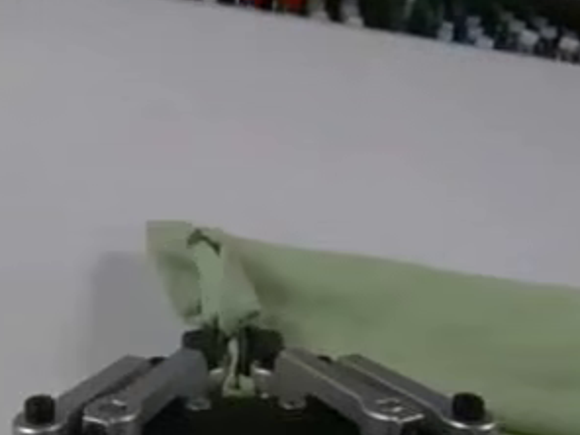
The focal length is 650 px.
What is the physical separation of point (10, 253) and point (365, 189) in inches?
7.58

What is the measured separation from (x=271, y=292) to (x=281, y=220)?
50 mm

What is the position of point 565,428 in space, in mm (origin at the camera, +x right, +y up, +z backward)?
(102, -79, -266)

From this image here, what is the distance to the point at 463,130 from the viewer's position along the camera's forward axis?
0.452 m

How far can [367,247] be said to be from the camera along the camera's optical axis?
32.3cm

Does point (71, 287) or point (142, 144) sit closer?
point (71, 287)

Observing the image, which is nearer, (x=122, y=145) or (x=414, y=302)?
(x=414, y=302)

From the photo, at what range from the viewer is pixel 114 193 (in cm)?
31.3

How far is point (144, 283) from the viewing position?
268 mm

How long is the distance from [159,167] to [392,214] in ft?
0.412

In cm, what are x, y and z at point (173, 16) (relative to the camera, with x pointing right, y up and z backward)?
(-9.6, 16.5, -51.5)

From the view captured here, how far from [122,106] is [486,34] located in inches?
47.34

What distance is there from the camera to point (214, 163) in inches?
13.93

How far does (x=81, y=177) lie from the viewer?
317 millimetres

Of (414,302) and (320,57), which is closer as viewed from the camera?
(414,302)

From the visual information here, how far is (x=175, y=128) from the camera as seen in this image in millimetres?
376

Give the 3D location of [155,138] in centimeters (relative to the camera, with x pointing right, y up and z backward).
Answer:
(-7.7, 4.5, -36.1)

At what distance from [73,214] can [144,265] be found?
47mm

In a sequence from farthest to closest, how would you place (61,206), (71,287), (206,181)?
(206,181)
(61,206)
(71,287)

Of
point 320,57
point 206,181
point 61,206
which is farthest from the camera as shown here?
point 320,57

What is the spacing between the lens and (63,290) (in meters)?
0.255

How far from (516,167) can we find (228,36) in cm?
23.2

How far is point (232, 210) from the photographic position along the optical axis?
32.3 cm
